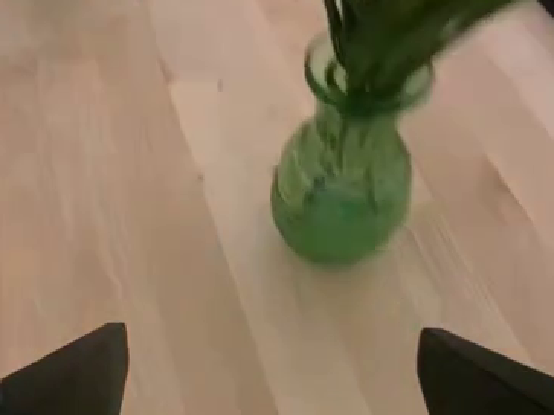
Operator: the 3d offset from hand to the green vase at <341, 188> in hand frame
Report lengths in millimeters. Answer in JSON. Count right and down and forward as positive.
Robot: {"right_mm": 41, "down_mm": -5, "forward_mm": 135}
